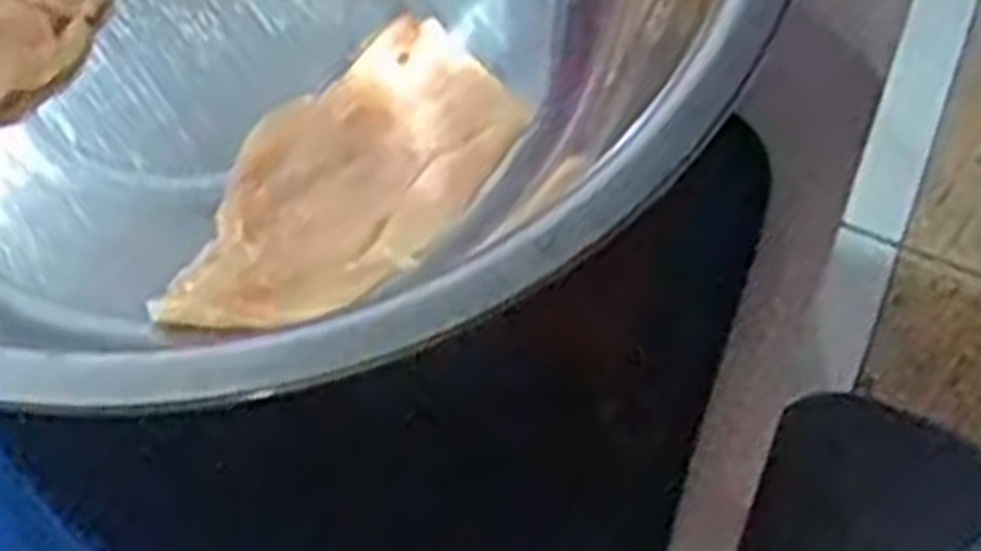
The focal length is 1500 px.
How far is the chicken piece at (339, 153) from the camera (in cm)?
49.0
